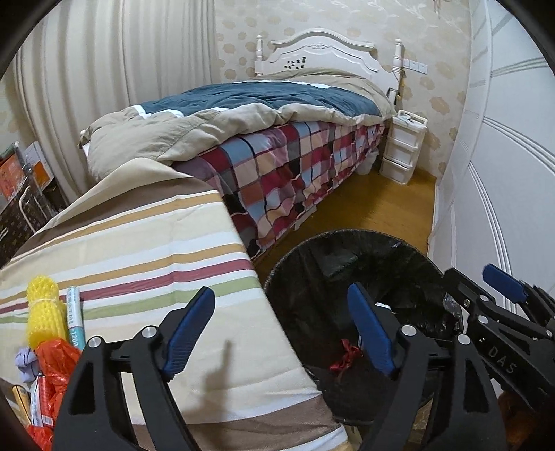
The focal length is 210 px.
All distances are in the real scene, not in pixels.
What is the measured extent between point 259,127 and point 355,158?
74.8 cm

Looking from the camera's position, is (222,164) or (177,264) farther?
(222,164)

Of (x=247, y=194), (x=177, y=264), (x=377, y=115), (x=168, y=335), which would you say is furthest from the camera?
(x=377, y=115)

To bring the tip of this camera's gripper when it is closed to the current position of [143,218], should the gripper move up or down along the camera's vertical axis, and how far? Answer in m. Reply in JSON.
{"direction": "up", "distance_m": 0.052}

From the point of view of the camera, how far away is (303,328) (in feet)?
0.960

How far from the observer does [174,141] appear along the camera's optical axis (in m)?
0.330

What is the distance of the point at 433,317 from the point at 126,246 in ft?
1.339

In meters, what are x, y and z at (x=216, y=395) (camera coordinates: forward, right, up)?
(0.099, -0.039, -0.100)

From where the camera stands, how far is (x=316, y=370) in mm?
256

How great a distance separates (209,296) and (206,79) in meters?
2.447

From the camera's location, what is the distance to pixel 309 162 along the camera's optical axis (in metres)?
0.697

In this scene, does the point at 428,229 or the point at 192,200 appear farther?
the point at 428,229

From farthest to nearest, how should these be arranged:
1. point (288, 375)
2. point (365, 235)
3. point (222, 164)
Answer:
point (222, 164)
point (365, 235)
point (288, 375)

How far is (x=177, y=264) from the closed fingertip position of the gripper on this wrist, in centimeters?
10.1

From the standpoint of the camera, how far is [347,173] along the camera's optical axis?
106.8 centimetres

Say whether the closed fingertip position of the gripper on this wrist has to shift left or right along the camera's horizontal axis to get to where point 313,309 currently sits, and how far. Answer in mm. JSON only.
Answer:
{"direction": "right", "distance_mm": 51}

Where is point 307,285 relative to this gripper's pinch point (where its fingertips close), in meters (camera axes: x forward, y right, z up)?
(0.164, 0.041, -0.039)

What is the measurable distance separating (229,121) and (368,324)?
0.441m

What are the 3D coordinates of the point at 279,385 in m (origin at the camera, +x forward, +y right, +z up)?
(0.107, 0.000, -0.094)

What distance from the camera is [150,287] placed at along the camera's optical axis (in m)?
0.155

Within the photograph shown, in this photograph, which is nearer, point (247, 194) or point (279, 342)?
point (279, 342)

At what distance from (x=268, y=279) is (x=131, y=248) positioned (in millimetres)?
161

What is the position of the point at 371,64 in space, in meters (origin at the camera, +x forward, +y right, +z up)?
(1.284, 0.807, 1.472)

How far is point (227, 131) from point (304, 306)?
37.1cm

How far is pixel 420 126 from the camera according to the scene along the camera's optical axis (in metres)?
1.205

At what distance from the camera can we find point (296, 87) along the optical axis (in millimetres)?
1100

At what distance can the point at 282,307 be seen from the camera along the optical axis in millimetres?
268
